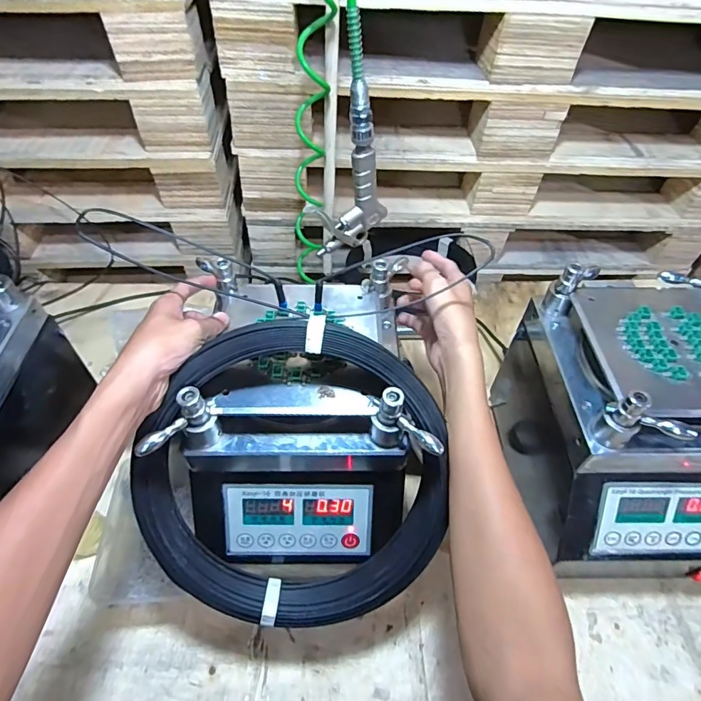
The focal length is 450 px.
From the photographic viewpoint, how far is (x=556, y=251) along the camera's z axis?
3.431ft

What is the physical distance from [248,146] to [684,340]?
2.351 ft

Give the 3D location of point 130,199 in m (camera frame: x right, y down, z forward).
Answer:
(-0.492, -0.337, 1.013)

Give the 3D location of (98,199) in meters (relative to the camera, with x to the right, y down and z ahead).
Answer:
(-0.556, -0.334, 0.999)

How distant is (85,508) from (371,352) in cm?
24.8

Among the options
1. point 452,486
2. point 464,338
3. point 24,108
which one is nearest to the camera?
point 452,486

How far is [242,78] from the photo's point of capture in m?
0.731

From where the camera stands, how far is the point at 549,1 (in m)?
0.665

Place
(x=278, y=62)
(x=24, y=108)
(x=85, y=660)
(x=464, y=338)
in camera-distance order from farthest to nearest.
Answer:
(x=24, y=108) > (x=278, y=62) > (x=85, y=660) > (x=464, y=338)

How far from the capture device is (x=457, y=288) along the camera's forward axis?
0.459m

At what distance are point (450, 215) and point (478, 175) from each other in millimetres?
91

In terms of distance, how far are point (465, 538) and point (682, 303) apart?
375 millimetres

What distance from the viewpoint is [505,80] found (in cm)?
73.5

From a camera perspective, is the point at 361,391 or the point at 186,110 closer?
the point at 361,391

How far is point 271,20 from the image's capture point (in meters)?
0.669

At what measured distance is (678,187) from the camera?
94.7 centimetres

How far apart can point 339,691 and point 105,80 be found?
94.0cm

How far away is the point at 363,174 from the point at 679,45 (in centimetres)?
82.6

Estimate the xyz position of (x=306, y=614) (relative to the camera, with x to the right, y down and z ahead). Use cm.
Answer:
(-4.3, 25.9, 44.5)

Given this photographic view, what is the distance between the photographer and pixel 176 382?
0.394 meters

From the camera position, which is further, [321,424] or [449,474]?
[321,424]

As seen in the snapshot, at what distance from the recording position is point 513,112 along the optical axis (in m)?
0.778

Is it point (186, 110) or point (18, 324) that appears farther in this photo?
point (186, 110)
